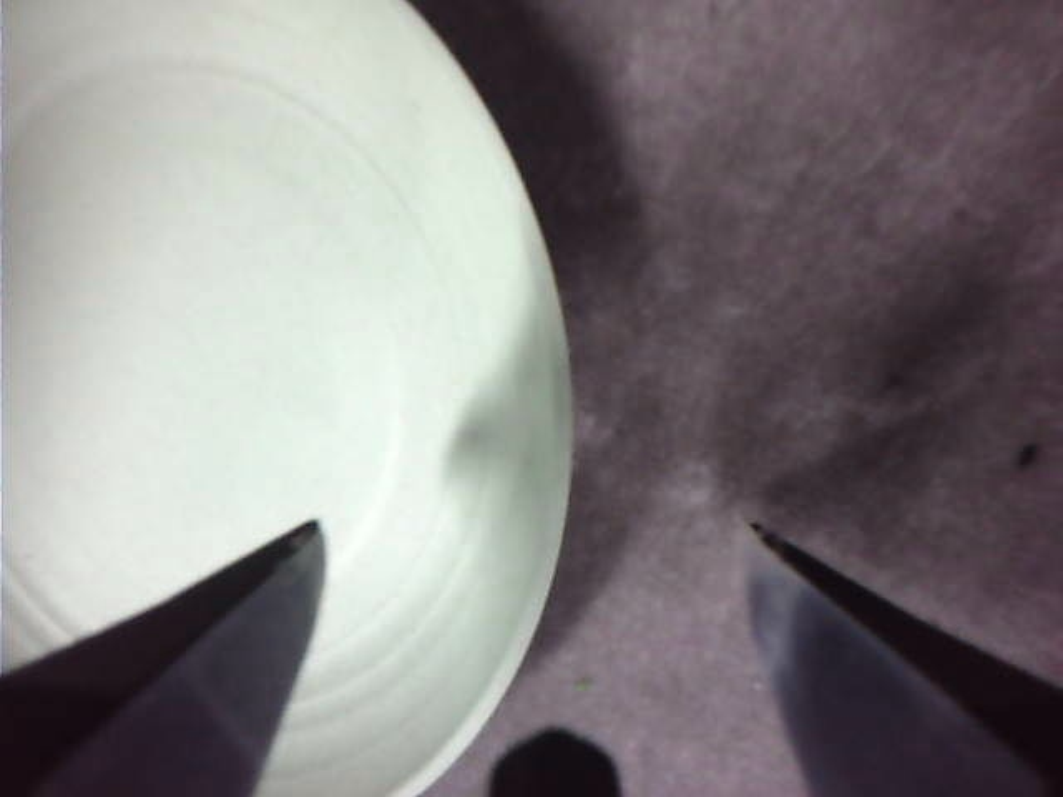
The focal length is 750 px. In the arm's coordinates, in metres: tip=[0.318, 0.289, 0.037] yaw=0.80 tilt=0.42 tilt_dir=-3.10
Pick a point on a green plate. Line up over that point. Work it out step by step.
Green plate: at (548, 417)
Spot straight below the gripper: (549, 535)
Offset right in the picture ≈ -0.002 m
Offset up in the picture ≈ 0.021 m
Picture right, in the arm's axes = (cos(yaw), sin(yaw)) = (cos(0.80), sin(0.80)) = (0.697, 0.717)
Picture up, in the arm's axes = (-sin(yaw), cos(yaw)) = (-0.717, 0.697)
Move = offset right × picture right + offset up × picture up = -0.002 × (0.697, 0.717) + 0.021 × (-0.717, 0.697) = (-0.016, 0.013) m
Target = tip + move = (0.318, 0.289) + (-0.016, 0.013) = (0.302, 0.302) m
Length of the move = √((-0.016)² + 0.013²) = 0.021 m
Lined up before the move (within 0.02 m)? 0.021 ≥ 0.02, so no
